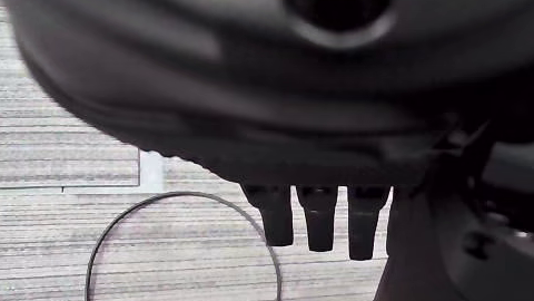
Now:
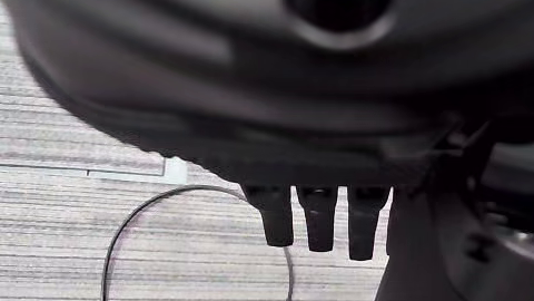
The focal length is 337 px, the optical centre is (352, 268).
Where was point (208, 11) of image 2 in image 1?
on the gripper
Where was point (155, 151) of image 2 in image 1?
on the gripper
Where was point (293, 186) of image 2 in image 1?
on the gripper
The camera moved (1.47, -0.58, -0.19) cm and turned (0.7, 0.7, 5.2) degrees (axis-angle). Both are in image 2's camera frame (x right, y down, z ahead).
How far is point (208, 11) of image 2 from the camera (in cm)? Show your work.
Same point in image 1: it moves with the camera, so can't triangulate
Estimated depth: about 3.7 cm
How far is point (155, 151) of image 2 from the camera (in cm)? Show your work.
Same point in image 1: it moves with the camera, so can't triangulate
Estimated depth: about 5.0 cm
